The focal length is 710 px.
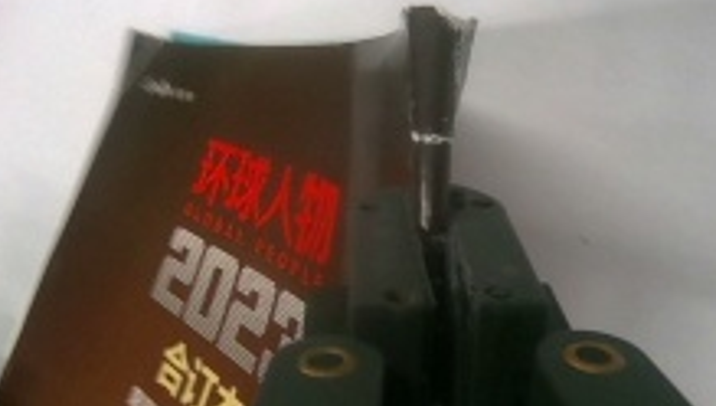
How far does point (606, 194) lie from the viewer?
13.3 centimetres

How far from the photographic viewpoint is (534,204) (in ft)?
0.46

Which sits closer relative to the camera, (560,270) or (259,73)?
(560,270)

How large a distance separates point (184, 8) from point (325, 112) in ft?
0.33

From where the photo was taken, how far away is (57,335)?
242 millimetres

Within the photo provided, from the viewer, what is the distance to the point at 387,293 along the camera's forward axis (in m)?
0.08

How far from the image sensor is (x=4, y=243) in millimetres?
294

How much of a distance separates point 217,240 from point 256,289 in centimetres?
2.5

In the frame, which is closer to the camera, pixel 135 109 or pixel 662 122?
pixel 662 122

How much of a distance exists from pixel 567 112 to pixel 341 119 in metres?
0.06

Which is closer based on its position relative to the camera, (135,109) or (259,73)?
(259,73)

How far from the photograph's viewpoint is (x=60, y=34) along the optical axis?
0.32 meters

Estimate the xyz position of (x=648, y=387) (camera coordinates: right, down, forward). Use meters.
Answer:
(0.027, 0.017, 0.066)

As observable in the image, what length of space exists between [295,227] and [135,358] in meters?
0.07

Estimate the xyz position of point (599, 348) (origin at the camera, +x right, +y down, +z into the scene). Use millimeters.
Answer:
(25, 15, 73)

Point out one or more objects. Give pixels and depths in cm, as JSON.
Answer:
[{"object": "book", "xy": [220, 230], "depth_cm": 19.9}]

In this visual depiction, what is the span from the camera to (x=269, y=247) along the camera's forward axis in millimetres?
183

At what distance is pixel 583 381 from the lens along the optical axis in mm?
67
